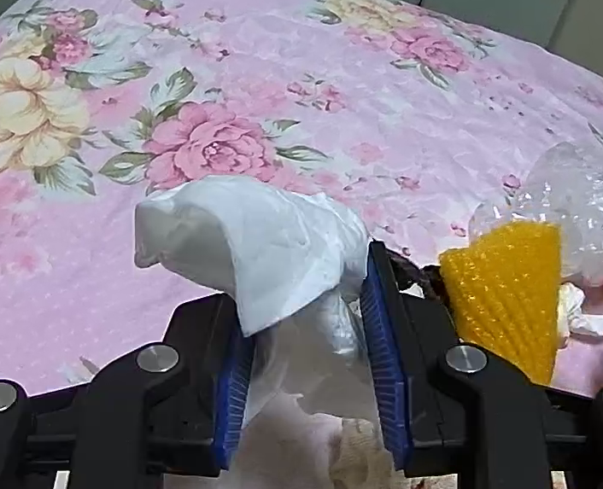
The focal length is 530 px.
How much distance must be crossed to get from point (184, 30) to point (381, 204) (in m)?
0.205

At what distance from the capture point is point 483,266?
195mm

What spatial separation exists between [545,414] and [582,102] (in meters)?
0.504

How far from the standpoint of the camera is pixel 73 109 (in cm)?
28.0

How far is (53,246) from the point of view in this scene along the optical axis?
0.720 ft

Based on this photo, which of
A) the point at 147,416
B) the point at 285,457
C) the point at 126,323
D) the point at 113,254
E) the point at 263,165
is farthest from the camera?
the point at 263,165

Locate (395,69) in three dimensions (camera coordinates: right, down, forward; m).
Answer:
(0.077, -0.142, 0.411)

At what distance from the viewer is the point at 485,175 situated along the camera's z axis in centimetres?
34.4

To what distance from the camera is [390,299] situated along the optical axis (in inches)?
3.78

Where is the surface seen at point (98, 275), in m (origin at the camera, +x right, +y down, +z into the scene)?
(-0.087, 0.016, 0.217)

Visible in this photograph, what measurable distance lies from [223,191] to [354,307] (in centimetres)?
3.9

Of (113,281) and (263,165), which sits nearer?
(113,281)

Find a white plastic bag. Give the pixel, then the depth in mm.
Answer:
[253,240], 93 mm

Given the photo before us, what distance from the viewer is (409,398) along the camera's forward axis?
0.075m

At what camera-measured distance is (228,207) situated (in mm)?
92

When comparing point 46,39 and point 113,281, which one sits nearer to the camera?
point 113,281

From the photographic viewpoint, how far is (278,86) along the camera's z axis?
35.0cm

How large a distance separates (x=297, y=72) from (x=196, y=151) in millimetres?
125
